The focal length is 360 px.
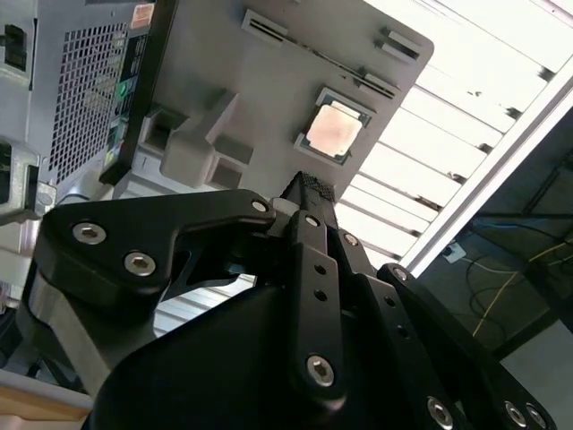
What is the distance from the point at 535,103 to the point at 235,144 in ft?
0.956

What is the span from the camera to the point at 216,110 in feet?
0.932

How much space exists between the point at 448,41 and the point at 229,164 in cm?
23.4

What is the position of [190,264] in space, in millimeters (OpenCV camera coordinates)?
(-27, 15, 100)

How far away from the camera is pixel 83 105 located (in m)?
0.243

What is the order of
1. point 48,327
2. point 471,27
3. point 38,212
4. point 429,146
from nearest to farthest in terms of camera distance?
1. point 48,327
2. point 38,212
3. point 471,27
4. point 429,146

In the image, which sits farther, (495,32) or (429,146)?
(429,146)

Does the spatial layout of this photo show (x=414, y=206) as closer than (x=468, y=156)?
No

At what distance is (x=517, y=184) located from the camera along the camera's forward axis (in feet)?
4.080

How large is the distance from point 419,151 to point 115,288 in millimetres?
351

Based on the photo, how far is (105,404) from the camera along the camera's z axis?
0.170 feet

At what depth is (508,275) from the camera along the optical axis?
4.785ft

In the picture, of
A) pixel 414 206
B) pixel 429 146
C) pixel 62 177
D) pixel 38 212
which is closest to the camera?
pixel 38 212

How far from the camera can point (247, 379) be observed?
65mm

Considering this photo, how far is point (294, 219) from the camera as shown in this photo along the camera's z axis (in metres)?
0.125

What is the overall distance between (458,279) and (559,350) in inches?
21.31

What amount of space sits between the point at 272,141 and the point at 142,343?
305mm

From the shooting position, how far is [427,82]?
329 millimetres

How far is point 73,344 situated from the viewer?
6.9 centimetres

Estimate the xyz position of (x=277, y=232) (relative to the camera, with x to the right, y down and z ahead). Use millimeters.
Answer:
(-2, 7, 122)

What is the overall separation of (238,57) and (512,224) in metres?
1.275

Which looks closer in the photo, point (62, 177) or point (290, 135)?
point (62, 177)

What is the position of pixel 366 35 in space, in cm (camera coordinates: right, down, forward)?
(7.0, -15.3, 30.5)
